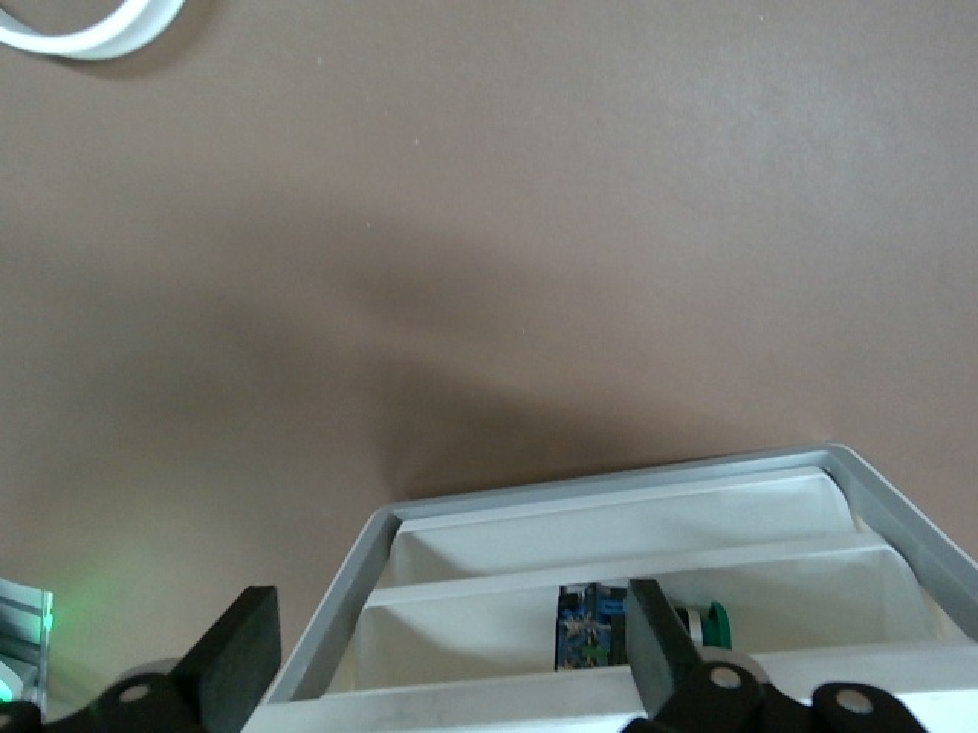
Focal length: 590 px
Give me the fingertip distance to the white lip located at [116, 29].

approximately 31.7 cm

